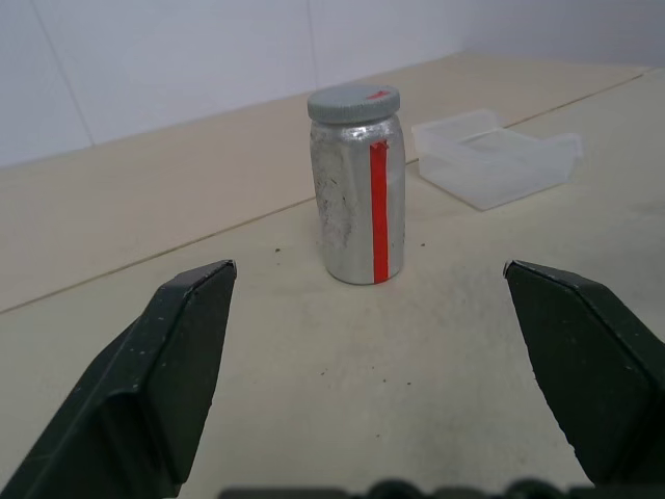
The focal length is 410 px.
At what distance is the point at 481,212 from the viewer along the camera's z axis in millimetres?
310

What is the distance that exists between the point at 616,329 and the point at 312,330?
0.17 m

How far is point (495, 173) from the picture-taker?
0.30 m

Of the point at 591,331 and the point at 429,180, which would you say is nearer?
the point at 591,331

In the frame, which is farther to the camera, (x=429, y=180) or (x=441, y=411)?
(x=429, y=180)

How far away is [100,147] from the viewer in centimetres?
61.0

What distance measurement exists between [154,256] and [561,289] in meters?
0.30

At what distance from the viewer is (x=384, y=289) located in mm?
246

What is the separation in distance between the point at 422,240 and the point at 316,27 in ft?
1.96

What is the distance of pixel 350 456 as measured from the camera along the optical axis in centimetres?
15.9

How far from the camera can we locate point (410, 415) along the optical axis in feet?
0.56

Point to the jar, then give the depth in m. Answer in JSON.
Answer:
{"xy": [360, 195], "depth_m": 0.223}

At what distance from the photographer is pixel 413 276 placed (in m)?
0.25

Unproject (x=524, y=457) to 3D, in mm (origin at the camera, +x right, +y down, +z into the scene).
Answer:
(70, 77, 150)

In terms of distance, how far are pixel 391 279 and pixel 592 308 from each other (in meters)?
0.18

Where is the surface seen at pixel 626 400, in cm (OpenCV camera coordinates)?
(4.5, 2.4, 6.3)

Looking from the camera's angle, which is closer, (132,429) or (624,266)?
(132,429)

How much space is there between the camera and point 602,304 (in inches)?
2.87
